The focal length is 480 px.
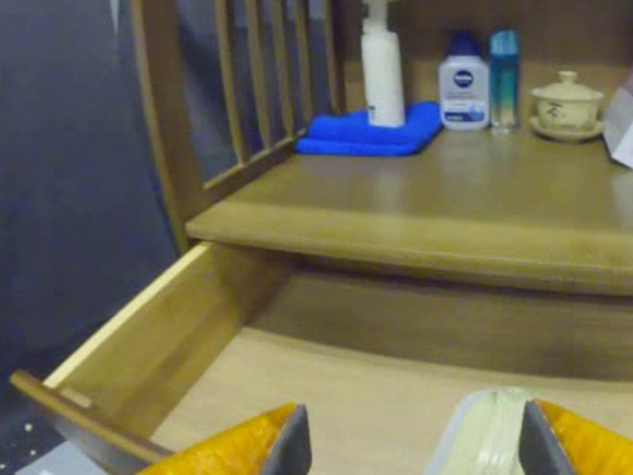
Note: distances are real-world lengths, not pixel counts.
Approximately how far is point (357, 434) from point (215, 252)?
7.59 inches

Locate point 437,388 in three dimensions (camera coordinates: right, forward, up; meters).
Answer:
(0.084, 0.331, -0.128)

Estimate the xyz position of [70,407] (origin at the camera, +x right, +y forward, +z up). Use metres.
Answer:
(-0.141, 0.226, -0.104)

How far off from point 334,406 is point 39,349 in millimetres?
957

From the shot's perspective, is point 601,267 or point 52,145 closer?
point 601,267

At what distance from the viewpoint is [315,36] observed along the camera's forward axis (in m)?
0.561

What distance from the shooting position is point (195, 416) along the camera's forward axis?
1.118 ft

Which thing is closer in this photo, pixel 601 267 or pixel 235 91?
pixel 601 267

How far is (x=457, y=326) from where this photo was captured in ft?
1.270

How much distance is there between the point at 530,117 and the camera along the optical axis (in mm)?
527

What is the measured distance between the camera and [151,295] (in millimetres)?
330

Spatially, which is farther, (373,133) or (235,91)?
(373,133)

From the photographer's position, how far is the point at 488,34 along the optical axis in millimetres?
503

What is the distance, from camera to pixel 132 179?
42.57 inches

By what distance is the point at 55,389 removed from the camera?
0.249 meters

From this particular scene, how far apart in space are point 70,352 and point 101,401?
2.945 feet

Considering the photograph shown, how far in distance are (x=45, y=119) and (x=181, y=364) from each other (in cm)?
84.6
